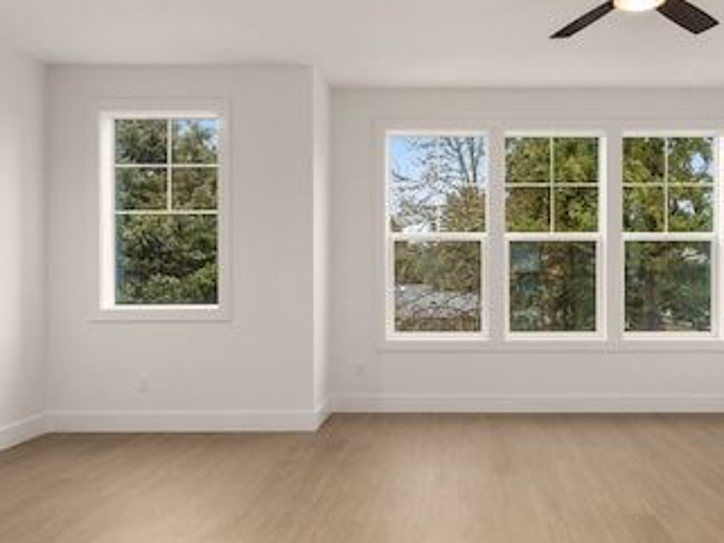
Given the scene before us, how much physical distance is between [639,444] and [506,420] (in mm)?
1208

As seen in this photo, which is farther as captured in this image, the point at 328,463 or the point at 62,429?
the point at 62,429

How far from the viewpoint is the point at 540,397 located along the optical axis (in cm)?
575

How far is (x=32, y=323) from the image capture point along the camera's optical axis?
5.60 metres

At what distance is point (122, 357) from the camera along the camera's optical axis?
18.6 feet

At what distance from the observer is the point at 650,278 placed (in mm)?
5761

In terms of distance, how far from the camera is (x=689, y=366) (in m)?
5.58

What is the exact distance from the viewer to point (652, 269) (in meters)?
5.76

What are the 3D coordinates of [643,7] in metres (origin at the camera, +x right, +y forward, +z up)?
(1.34, 3.10, 1.25)

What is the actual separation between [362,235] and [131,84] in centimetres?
211

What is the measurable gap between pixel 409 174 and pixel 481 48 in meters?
1.60

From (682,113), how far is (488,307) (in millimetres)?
2390

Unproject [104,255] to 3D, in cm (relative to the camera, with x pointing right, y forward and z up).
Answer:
(-193, 577, 12)

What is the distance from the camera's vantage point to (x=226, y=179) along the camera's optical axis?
18.1ft

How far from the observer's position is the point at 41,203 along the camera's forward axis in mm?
5730

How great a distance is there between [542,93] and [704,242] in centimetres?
194

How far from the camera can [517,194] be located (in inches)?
235

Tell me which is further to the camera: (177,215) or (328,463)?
(177,215)

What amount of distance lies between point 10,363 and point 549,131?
14.8 ft

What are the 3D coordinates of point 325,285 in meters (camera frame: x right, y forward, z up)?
(-0.26, 5.87, -0.11)

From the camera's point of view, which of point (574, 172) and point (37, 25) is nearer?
point (37, 25)
